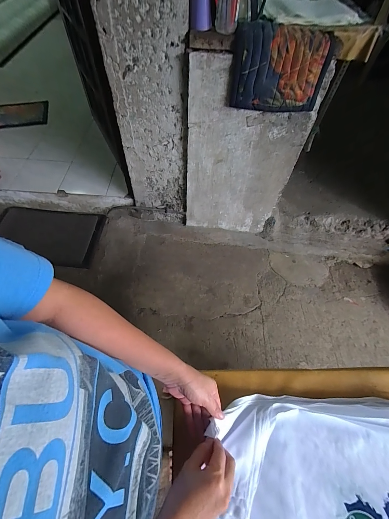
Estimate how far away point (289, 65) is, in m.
0.84
